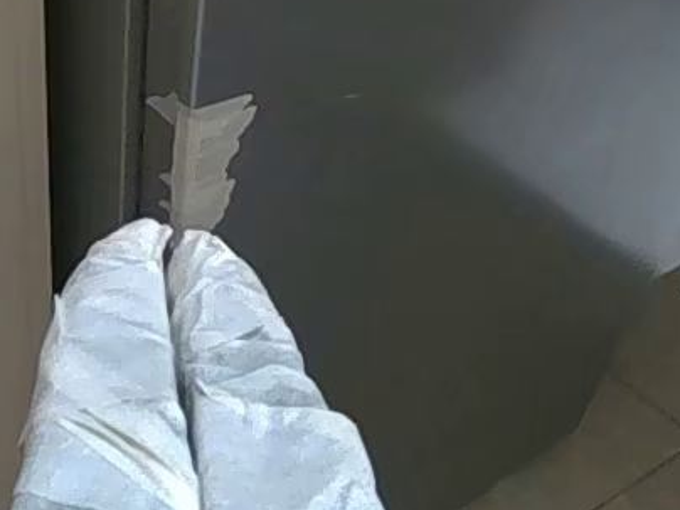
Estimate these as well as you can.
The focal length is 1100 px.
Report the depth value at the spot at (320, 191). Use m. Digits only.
0.665
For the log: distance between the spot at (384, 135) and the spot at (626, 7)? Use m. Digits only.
0.210
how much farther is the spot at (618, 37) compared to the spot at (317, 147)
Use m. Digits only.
0.171
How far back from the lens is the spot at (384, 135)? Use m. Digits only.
0.676
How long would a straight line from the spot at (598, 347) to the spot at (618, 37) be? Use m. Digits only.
0.474
